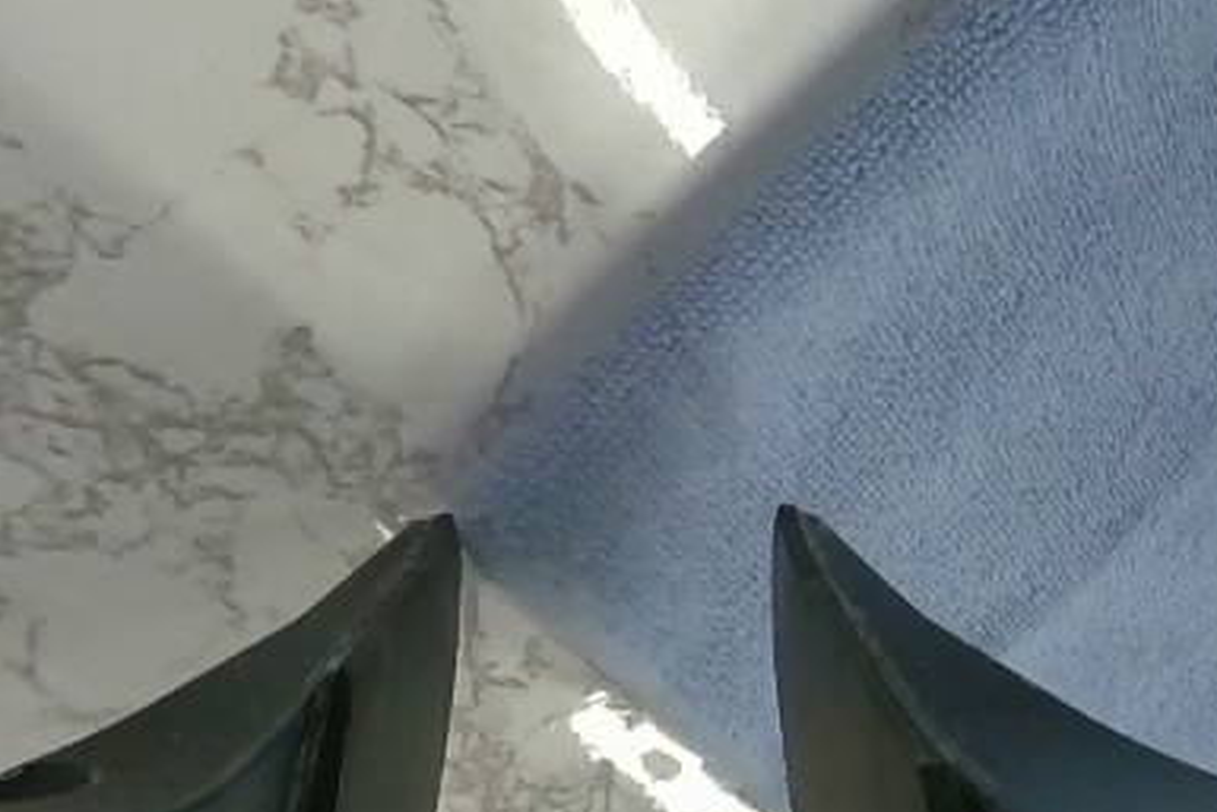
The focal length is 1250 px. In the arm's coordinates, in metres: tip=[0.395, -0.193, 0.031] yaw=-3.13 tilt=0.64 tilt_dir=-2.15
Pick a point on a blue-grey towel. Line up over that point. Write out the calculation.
Blue-grey towel: pixel (1180, 321)
Where the gripper would land: (563, 484)
Gap right in the image ~ 0.102 m
Gap up in the image ~ 0.010 m
Image right, in the arm's axes = (cos(yaw), sin(yaw)) = (cos(-3.13), sin(-3.13)) = (-1.000, -0.012)
Image up, in the arm's axes = (-sin(yaw), cos(yaw)) = (0.012, -1.000)
Move = gap right * image right + gap up * image up = 0.102 * (-1.000, -0.012) + 0.010 * (0.012, -1.000) = (-0.102, -0.011) m
New position = tip + move = (0.395, -0.193) + (-0.102, -0.011) = (0.293, -0.204) m
Distance to move = sqrt((-0.102)**2 + (-0.011)**2) = 0.103 m
Lined up already (within 0.02 m)? 0.103 >= 0.02, so no
